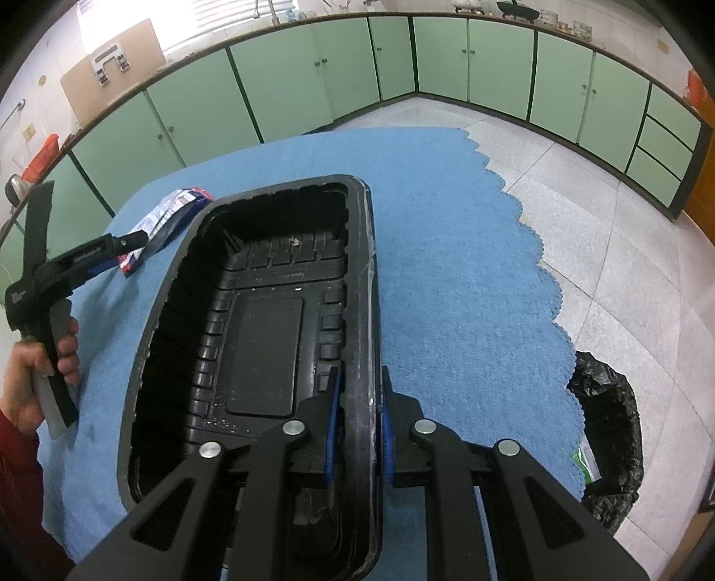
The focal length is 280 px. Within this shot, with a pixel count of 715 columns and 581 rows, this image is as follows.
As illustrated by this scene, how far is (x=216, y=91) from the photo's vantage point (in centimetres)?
89.2

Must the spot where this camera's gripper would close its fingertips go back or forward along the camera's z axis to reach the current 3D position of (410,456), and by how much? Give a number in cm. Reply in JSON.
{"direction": "back", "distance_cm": 6.2}

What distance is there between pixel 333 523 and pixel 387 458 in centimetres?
6.7

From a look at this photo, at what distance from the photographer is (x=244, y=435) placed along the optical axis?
0.428ft

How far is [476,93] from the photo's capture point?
138.0cm

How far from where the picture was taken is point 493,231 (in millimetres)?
161

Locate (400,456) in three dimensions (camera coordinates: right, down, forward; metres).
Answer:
(0.012, 0.042, 0.068)

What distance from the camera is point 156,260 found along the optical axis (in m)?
0.214

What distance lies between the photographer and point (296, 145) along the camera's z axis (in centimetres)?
28.1

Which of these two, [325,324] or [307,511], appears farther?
[325,324]

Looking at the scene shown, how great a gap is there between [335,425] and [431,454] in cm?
3.3

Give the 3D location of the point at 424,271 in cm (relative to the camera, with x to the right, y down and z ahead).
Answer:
(3.9, -2.0, 15.5)

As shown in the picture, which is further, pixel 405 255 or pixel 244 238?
pixel 244 238

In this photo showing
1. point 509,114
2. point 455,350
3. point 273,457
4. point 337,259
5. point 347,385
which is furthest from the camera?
point 509,114

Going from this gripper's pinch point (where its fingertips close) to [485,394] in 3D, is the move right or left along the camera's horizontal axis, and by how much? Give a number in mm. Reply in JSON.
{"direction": "right", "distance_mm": 58}

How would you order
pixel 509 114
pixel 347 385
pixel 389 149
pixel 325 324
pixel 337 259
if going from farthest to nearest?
pixel 509 114, pixel 389 149, pixel 337 259, pixel 325 324, pixel 347 385

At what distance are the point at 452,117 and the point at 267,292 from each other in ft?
6.186

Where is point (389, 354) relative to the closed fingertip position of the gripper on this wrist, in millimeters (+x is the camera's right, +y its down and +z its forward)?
(14, -13, 3)

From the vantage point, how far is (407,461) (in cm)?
6.6

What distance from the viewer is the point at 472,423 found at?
0.108 metres

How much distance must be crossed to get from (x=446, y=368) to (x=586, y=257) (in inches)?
40.14

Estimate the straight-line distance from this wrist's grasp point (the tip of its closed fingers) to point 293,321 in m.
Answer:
0.060

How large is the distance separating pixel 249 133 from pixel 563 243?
1.545 metres

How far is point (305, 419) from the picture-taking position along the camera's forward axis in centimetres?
8.5

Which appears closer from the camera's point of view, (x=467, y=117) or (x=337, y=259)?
(x=337, y=259)

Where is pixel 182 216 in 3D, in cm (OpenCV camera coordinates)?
(-18.3, -9.3, 23.5)

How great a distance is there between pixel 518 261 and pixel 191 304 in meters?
0.209
